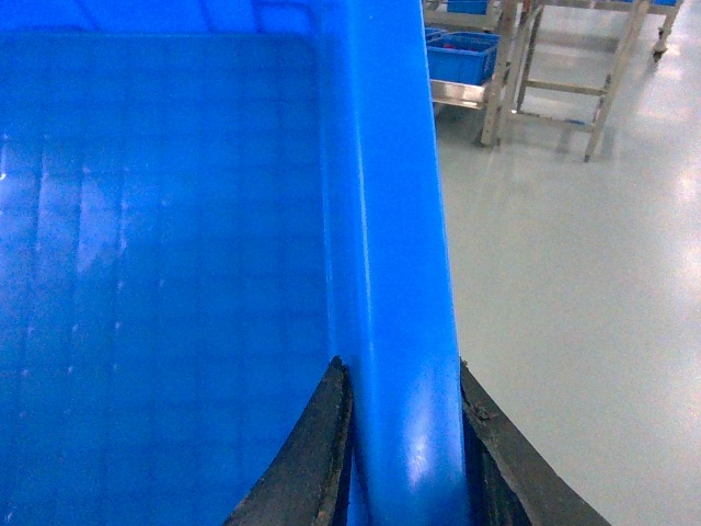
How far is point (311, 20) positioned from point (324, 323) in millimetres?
168

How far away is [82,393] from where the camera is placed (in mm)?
210

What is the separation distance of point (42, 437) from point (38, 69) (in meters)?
0.20

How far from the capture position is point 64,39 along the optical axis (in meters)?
0.25

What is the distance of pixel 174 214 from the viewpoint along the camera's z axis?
0.761ft

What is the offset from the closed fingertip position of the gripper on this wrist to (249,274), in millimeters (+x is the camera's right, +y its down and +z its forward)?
(-66, -22, 126)

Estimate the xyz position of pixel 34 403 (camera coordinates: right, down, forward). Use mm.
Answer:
(-156, 63, 208)

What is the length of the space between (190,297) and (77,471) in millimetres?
94

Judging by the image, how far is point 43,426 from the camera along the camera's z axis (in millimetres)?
206

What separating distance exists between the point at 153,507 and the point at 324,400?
0.17 meters

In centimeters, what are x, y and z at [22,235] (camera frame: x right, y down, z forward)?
(-17.5, -1.9, 22.5)

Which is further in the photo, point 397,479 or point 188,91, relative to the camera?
point 188,91

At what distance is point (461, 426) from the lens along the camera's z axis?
0.07m

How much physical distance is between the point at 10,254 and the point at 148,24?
14.6cm

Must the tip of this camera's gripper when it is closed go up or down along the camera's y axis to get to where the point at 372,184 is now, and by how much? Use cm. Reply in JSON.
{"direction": "up", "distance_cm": 3.9}

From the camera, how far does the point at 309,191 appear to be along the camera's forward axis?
0.782 ft

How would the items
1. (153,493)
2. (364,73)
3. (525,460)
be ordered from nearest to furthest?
1. (525,460)
2. (364,73)
3. (153,493)

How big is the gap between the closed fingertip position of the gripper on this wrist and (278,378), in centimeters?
12.8

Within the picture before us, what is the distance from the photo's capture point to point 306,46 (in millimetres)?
253

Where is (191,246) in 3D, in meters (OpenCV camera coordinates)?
(-0.088, -0.014, 0.229)

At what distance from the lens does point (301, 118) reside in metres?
0.25

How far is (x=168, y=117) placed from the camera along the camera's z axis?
242 millimetres

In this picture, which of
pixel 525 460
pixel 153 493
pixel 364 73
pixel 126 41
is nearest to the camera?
pixel 525 460

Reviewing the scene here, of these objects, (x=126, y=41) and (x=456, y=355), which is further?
(x=126, y=41)

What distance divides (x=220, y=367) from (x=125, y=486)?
0.222 ft

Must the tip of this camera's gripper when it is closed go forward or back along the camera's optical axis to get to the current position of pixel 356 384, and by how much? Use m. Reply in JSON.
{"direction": "back", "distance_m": 0.023}

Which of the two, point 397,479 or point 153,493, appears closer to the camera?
point 397,479
